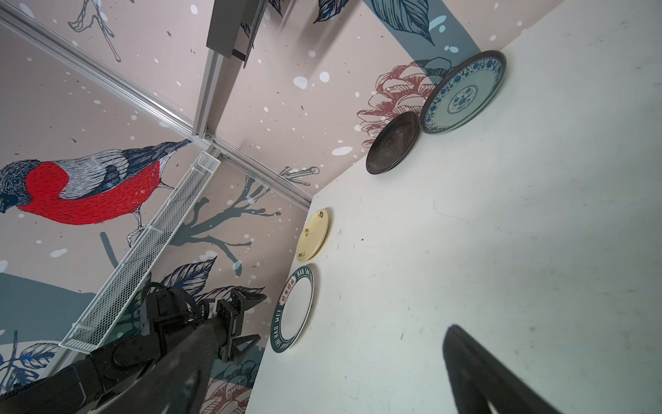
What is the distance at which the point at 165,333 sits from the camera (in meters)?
0.402

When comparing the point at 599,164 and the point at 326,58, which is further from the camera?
the point at 326,58

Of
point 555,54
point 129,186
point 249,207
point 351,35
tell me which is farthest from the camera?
point 249,207

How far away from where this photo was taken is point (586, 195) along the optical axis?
208 millimetres

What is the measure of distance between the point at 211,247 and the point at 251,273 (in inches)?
5.23

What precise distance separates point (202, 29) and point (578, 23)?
645mm

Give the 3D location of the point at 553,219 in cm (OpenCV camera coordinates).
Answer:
(21.1, 1.4, 21.9)

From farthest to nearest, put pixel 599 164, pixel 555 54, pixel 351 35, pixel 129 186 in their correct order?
pixel 129 186, pixel 351 35, pixel 555 54, pixel 599 164

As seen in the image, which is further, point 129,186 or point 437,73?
point 129,186

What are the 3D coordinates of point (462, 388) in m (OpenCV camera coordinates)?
(0.047, 0.062, 0.082)

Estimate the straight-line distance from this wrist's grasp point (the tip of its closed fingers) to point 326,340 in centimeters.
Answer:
35.8

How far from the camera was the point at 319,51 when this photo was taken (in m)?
0.486

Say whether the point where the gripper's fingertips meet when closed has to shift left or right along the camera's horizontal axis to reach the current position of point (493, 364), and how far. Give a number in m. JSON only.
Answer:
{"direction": "right", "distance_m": 0.052}

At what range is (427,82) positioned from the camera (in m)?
0.476

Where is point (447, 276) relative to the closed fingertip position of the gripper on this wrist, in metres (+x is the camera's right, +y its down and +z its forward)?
(0.142, 0.031, 0.185)

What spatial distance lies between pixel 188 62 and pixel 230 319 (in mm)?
571

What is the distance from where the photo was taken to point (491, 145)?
31.5 centimetres

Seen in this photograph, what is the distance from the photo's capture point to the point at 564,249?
203mm

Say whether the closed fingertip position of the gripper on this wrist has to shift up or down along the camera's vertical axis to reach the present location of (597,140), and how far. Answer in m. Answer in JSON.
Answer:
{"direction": "up", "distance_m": 0.107}

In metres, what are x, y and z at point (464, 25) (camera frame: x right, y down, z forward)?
(0.229, -0.284, 0.393)

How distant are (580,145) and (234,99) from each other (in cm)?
67.8

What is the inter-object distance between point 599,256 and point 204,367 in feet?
0.914

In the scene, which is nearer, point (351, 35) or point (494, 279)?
point (494, 279)

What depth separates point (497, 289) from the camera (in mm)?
230

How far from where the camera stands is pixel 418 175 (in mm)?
411

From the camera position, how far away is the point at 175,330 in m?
0.413

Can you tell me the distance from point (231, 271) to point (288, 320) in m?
0.239
